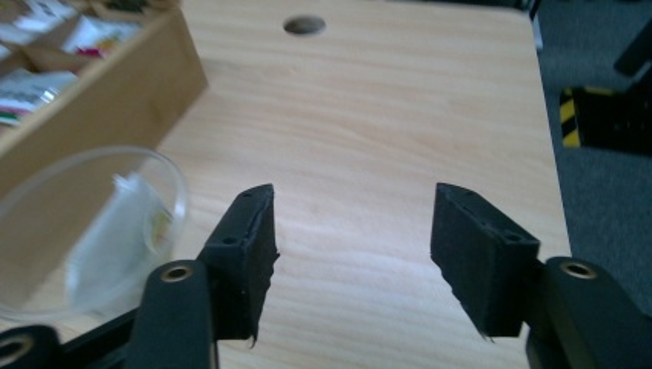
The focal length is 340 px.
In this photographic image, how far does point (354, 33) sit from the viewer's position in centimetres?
37.6

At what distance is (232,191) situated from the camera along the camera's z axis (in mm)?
241

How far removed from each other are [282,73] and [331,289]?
8.88 inches

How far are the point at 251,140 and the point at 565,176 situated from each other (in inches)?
46.86

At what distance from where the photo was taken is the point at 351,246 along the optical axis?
0.690ft

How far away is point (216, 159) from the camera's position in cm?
26.1

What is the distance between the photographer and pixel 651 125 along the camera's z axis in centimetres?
120.0

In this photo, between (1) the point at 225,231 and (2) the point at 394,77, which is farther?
(2) the point at 394,77

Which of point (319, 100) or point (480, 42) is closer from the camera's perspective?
point (319, 100)

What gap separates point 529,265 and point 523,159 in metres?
0.21

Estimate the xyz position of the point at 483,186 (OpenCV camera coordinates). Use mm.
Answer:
(112, 2, 237)

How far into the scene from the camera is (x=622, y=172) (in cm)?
109.4

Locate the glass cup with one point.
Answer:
(83, 231)

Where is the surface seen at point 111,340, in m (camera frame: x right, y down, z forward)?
(-0.040, 0.029, 0.062)

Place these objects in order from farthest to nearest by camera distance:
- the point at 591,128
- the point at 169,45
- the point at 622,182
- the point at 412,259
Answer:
the point at 591,128 → the point at 622,182 → the point at 169,45 → the point at 412,259

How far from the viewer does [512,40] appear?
1.165ft

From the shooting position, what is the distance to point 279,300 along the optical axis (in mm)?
191

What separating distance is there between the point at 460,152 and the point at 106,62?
0.26 meters
